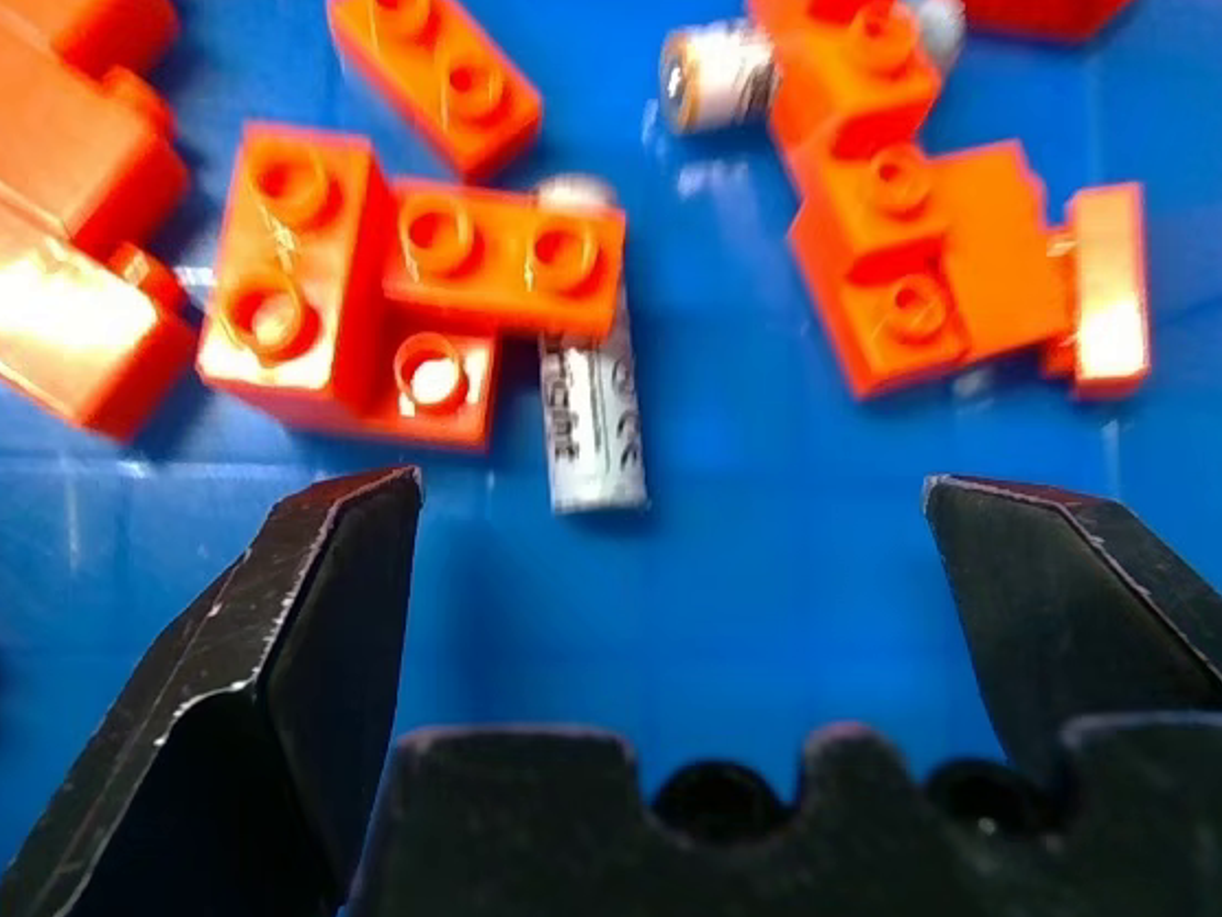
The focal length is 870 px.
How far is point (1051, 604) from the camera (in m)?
0.080
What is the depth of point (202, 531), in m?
0.114
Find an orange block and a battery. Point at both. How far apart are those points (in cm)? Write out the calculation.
Orange block: at (501, 255), depth ≈ 10.9 cm
Battery: at (593, 424), depth ≈ 11.4 cm
Gap in the image plane ≈ 2.4 cm
Depth gap = 11.4 - 10.9 = 0.5 cm
Straight-line distance = √(gap in the image plane² + depth gap²) = √(2.4² + 0.5²) = 2.5 cm
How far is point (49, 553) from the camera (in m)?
0.111
